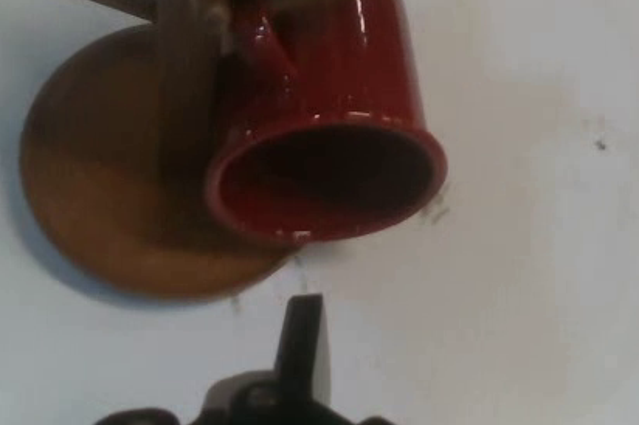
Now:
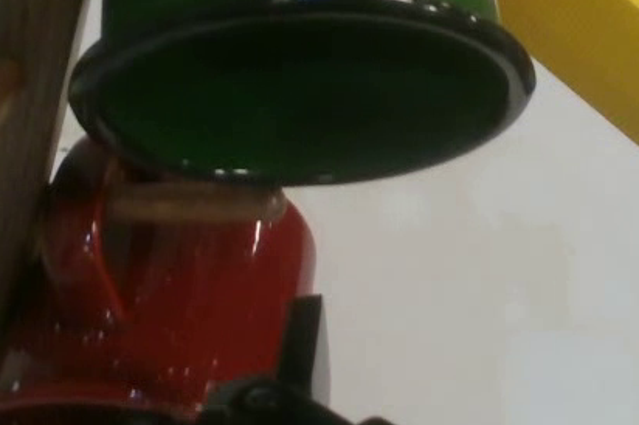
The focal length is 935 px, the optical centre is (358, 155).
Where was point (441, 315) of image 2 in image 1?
[506, 34]
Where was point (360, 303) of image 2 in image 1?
[441, 42]
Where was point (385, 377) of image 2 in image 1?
[475, 91]
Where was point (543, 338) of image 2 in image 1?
[591, 30]
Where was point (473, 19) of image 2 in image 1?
out of view
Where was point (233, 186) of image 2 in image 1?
out of view
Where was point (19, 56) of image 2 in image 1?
out of view
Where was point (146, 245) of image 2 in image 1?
[291, 28]
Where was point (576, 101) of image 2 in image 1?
out of view
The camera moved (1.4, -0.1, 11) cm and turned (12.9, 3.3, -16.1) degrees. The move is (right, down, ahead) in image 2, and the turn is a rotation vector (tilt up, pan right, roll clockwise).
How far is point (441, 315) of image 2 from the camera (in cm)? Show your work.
In image 1: (506, 34)
Lens distortion: small
With the camera's turn undone = (506, 34) rotated by (-12.9, -3.3, 16.1) degrees = (450, 281)
Disparity in y = 281 - 315 = -34 px
Pixels from centre = 281 - 155 = 126 px
Depth = (focal length * move down - pixels from centre * move ahead) / disparity = (935 * (-0.1) - 126 * 11) / (-34) = (-93.5 - 1386) / (-34) = -1479.5 / (-34) = 43.5 cm
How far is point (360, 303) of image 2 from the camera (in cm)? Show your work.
In image 1: (441, 42)
Lens distortion: small
With the camera's turn undone = (441, 42) rotated by (-12.9, -3.3, 16.1) degrees = (386, 271)
Disparity in y = 271 - 303 = -32 px
Pixels from centre = 271 - 155 = 116 px
Depth = (focal length * move down - pixels from centre * move ahead) / disparity = (935 * (-0.1) - 116 * 11) / (-32) = (-93.5 - 1276) / (-32) = -1369.5 / (-32) = 42.8 cm
